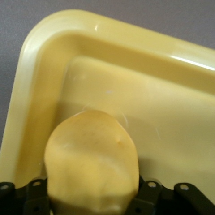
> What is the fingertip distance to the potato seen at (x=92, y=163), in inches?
2.9 in
